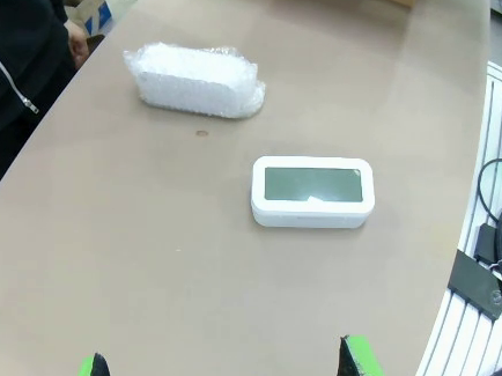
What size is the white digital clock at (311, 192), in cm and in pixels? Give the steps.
True size: about 13.6 cm
Edge pixels: (251, 192), (373, 192)
Apparent size = 373 - 251 = 122 px
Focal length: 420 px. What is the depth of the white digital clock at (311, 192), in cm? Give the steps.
Distance = focal length * true size / apparent size = 420 * 13.6 / 122 = 46.8 cm
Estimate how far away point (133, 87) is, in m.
0.580
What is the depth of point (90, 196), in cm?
52.8
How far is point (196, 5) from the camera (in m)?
0.628
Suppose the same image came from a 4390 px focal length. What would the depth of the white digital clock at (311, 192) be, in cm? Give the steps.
Distance = focal length * true size / apparent size = 4390 * 13.6 / 122 = 489.4 cm
